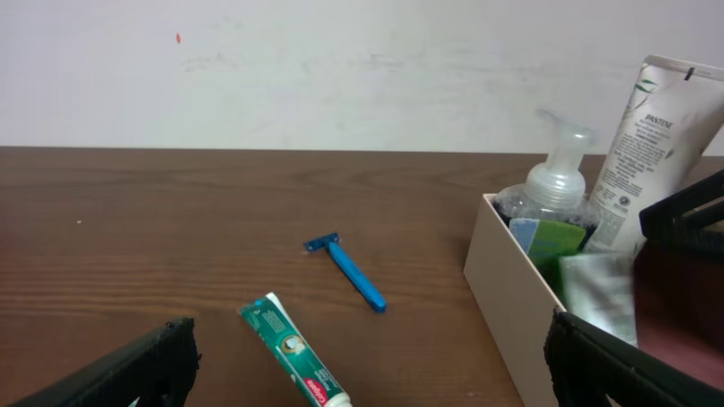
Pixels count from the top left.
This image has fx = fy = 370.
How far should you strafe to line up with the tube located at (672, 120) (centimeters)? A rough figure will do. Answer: Looks like 22 cm to the right.
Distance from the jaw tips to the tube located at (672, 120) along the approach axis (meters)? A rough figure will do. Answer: 0.18 m.
